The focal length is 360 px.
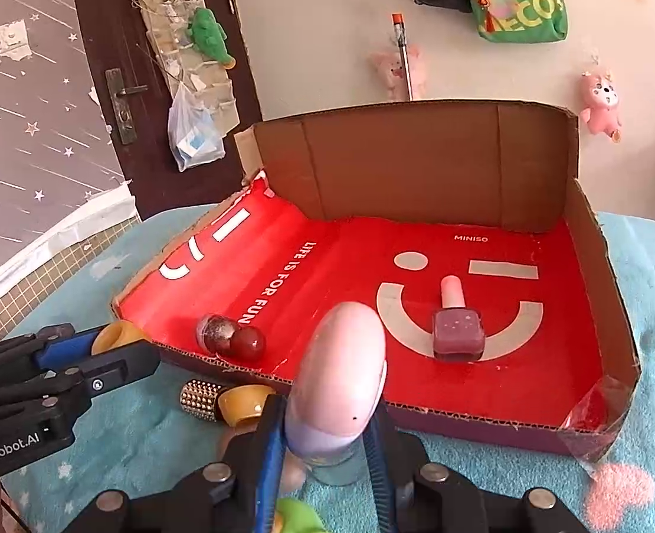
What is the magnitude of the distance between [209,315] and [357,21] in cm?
136.9

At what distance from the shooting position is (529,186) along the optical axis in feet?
1.039

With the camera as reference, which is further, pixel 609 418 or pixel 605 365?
pixel 605 365

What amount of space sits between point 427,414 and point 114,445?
22.2 cm

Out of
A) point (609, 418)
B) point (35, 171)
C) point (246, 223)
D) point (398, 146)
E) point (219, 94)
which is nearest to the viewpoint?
point (609, 418)

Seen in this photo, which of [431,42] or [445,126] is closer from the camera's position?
[445,126]

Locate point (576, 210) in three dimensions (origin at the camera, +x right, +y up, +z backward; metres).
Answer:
(0.213, 0.055, -0.255)

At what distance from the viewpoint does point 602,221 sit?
0.355 meters

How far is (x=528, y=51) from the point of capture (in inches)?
38.92

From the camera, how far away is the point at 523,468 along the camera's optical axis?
14.9 cm

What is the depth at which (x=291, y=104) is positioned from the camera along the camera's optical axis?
59.12 inches

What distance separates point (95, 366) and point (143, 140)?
1.110 metres

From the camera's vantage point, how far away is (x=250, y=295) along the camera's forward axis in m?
0.339

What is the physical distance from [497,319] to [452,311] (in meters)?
0.046

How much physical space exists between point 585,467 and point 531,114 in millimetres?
293

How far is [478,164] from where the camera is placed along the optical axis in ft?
1.090

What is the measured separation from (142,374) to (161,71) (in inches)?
48.65

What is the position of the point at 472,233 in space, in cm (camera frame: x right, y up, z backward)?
(15.2, 3.7, -35.9)

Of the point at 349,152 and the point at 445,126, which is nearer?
the point at 445,126

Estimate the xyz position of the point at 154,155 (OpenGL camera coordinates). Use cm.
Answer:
(-56.8, 38.5, -106.6)

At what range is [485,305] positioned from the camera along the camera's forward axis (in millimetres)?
265

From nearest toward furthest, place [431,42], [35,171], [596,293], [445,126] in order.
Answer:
1. [596,293]
2. [445,126]
3. [35,171]
4. [431,42]

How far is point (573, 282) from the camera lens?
0.779 ft
